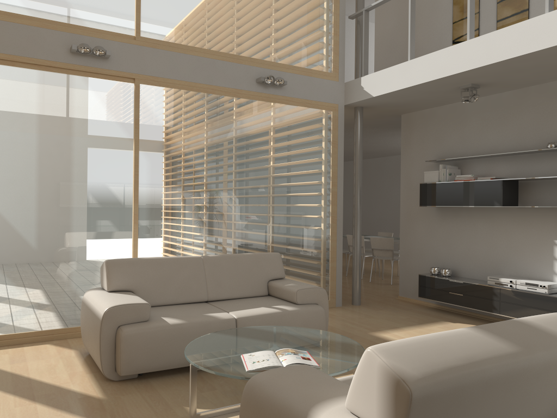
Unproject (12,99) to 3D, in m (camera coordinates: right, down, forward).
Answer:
(-2.48, -1.02, 4.51)

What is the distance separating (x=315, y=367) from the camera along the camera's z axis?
9.30 ft

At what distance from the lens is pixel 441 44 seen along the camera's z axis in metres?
6.46

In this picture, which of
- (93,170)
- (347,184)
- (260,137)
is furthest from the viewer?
(347,184)

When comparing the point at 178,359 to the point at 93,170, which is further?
the point at 93,170

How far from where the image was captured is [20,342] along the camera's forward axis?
4533 mm

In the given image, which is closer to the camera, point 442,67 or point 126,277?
point 126,277

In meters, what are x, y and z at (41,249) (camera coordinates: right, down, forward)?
(-2.28, 0.39, 4.64)

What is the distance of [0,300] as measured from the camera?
4468 mm

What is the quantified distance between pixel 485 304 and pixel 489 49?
2.78m

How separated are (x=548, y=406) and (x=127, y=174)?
4.26 meters

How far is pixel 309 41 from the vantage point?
6183 millimetres

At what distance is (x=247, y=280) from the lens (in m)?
4.73

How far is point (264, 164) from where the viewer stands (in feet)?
19.2

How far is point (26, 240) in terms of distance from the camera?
4574 mm

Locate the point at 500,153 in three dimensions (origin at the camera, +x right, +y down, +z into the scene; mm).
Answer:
(2516, -627, 5476)

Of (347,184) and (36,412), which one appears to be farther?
(347,184)

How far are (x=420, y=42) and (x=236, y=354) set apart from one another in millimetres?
5422

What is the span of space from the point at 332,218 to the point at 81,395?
3.86 m

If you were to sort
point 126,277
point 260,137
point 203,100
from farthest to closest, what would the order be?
1. point 260,137
2. point 203,100
3. point 126,277

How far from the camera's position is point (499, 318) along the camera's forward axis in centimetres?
568

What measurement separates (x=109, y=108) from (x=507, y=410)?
4.46 m

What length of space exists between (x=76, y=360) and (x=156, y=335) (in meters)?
1.00
